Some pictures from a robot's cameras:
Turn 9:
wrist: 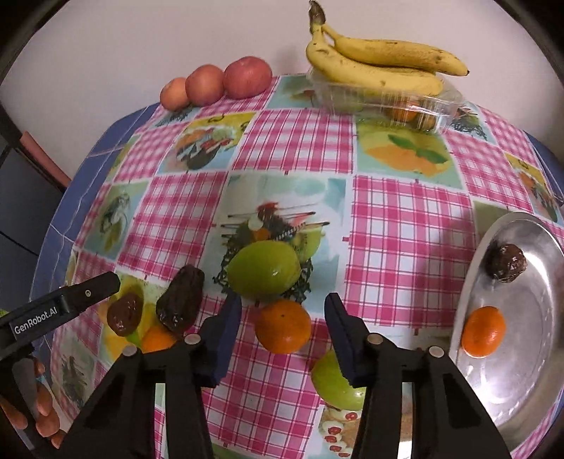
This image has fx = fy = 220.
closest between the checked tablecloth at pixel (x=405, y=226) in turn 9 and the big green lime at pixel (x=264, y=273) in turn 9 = big green lime
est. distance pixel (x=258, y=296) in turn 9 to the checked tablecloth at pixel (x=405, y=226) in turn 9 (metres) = 0.129
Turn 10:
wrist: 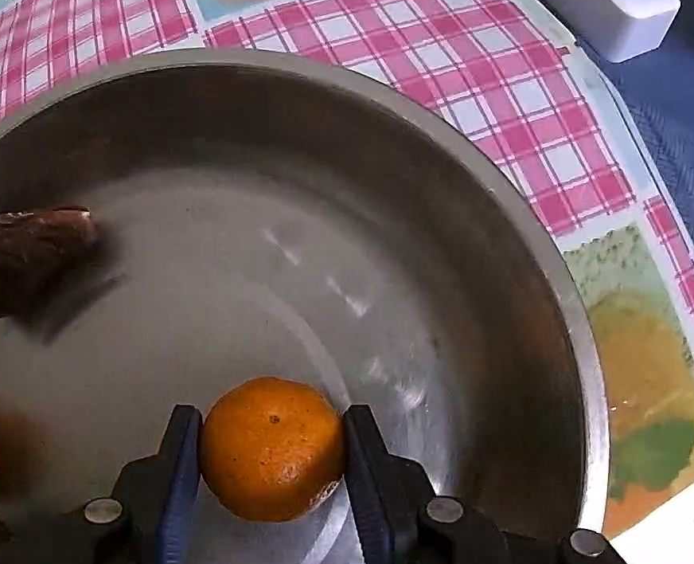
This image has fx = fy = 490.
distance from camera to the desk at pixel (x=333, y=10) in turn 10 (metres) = 0.172
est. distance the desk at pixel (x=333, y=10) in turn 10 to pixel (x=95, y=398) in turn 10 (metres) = 0.168
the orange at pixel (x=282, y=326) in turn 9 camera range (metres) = 0.125
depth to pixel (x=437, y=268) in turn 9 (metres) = 0.141
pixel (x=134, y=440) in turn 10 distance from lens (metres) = 0.135
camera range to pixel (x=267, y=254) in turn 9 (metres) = 0.140
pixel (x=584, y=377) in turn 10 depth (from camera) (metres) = 0.104
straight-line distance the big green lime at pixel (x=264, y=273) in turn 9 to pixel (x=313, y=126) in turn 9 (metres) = 0.185
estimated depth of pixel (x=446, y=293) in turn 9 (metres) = 0.132
